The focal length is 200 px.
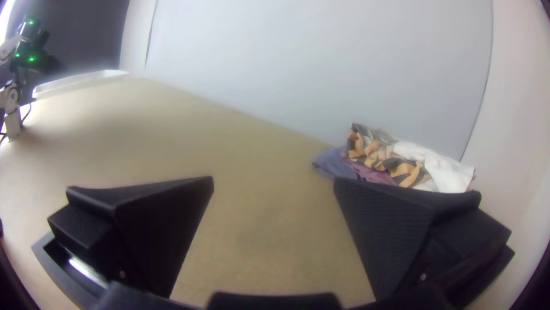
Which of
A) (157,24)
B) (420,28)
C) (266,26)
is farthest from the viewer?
(157,24)

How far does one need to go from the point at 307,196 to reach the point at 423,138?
0.579 metres

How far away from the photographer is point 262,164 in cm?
37.8

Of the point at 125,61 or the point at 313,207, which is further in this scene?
the point at 125,61

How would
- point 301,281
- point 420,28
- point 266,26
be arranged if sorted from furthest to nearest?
point 266,26
point 420,28
point 301,281

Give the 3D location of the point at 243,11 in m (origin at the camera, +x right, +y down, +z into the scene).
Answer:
(-0.142, -0.535, 0.752)

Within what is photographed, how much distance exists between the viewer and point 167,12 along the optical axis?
944mm

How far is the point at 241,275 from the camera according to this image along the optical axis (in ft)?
0.531

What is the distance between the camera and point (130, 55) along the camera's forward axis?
121.7cm

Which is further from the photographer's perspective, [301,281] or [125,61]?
[125,61]

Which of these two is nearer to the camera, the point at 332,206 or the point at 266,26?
the point at 332,206

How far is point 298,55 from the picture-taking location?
709mm

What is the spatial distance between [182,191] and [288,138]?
46.3cm

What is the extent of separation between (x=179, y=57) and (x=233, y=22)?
40.2 cm

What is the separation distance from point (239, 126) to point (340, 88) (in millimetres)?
394

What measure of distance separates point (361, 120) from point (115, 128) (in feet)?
2.489

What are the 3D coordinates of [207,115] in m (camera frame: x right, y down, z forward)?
(-0.194, -0.045, 0.539)

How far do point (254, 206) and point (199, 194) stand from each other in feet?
0.637

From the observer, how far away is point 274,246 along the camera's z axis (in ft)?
0.684

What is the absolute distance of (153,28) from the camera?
102.6 cm

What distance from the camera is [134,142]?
0.321 metres

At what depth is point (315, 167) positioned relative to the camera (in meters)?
0.401

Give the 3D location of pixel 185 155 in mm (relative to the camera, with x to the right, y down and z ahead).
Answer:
(-168, 44, 337)
